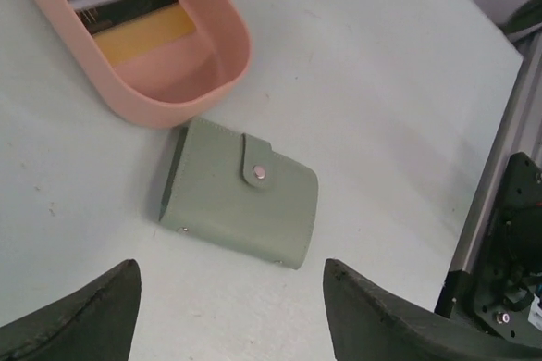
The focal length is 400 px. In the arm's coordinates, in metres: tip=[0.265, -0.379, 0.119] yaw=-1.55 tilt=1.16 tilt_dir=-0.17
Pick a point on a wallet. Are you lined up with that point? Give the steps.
Wallet: pixel (242, 203)
Spot straight below the gripper: (161, 288)
Gap right in the image ~ 0.048 m
Gap up in the image ~ 0.056 m
Image right, in the arm's axes = (cos(yaw), sin(yaw)) = (cos(-1.55), sin(-1.55)) = (0.021, -1.000)
Image up, in the arm's axes = (-sin(yaw), cos(yaw)) = (1.000, 0.021)
Move = gap right * image right + gap up * image up = 0.048 * (0.021, -1.000) + 0.056 * (1.000, 0.021) = (0.057, -0.047) m
New position = tip + move = (0.265, -0.379) + (0.057, -0.047) = (0.322, -0.426) m
Length of the move = sqrt(0.057**2 + (-0.047)**2) = 0.074 m
Lined up (within 0.02 m)? 0.074 >= 0.02, so no
